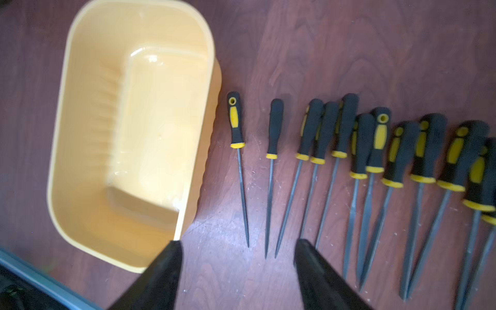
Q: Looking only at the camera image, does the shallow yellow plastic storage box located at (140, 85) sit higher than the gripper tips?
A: Yes.
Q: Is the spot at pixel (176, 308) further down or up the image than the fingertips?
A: In the image, the spot at pixel (176, 308) appears further down.
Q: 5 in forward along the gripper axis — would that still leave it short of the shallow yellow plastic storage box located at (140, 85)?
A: Yes
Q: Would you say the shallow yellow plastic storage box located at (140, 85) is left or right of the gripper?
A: It's left for the shallow yellow plastic storage box located at (140, 85).
